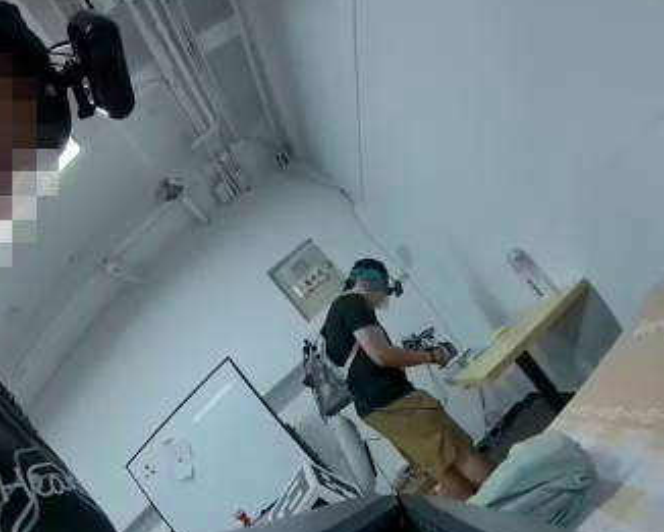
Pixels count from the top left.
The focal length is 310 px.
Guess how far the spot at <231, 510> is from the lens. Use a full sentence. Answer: The spot at <231, 510> sits 5.2 feet from the camera.
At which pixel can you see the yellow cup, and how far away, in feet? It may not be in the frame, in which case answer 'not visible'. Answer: not visible
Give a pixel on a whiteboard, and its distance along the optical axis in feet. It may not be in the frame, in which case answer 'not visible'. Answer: <204, 441>, 5.8 feet
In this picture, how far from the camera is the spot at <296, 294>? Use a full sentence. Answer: From the viewpoint of this photo, the spot at <296, 294> is 8.4 feet away.
